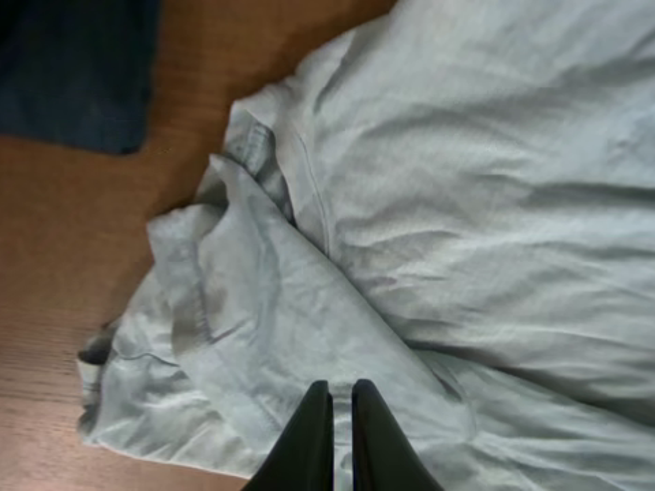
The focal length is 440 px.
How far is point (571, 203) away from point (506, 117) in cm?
5.5

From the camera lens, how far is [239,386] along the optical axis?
254mm

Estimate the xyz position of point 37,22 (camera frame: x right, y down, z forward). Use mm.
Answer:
(-119, -92, 186)

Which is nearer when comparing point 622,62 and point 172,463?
point 622,62

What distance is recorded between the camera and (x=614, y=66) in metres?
0.210

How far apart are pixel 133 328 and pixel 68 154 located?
0.100 meters

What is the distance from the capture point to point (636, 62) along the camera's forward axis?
0.684 ft

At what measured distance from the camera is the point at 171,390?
0.835ft

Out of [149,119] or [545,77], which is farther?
[149,119]

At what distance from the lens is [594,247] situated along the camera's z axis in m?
0.225

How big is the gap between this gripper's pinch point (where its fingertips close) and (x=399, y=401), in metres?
0.169

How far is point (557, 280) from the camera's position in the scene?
0.231 meters

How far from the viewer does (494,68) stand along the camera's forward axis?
0.217 m

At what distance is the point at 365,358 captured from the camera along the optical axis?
248 millimetres

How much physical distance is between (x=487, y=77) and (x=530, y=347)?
147 millimetres

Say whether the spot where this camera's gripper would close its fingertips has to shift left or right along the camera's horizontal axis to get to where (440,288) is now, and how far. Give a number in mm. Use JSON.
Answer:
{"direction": "right", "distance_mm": 58}

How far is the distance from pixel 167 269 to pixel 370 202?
0.360 ft

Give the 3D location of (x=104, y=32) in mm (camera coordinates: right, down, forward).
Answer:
(-94, -91, 191)

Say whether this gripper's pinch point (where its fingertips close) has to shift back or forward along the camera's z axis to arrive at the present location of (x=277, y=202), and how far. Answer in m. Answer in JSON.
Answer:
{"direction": "forward", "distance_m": 0.135}

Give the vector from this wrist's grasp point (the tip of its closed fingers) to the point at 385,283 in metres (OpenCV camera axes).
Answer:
(0.028, -0.014, 0.145)

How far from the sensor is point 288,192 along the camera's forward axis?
22.8cm

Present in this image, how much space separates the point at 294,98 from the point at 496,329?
16.2cm

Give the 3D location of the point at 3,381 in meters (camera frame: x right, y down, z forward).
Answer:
(-0.196, 0.082, 0.275)

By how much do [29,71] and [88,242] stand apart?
9.5cm

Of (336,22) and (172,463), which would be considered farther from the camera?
(172,463)
